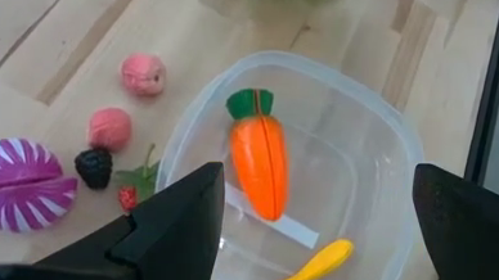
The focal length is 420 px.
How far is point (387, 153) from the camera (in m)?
0.351
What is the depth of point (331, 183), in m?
0.328
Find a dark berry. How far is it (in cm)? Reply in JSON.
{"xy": [94, 168], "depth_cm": 26.7}
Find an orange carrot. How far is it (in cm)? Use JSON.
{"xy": [257, 158], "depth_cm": 27.8}
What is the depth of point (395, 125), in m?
0.359
